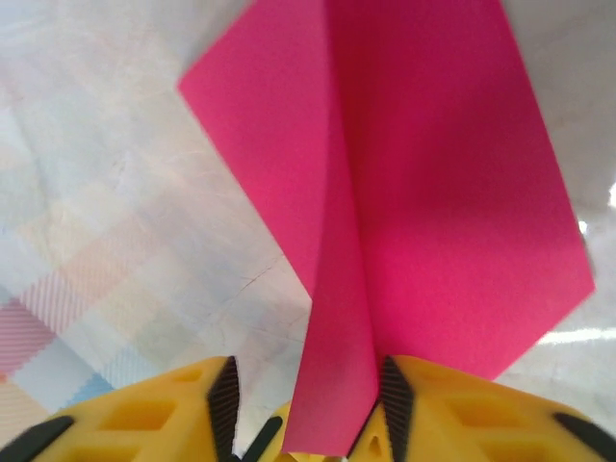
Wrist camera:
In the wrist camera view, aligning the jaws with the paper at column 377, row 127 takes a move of 18 mm right and 53 mm up.
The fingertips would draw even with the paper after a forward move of 33 mm.
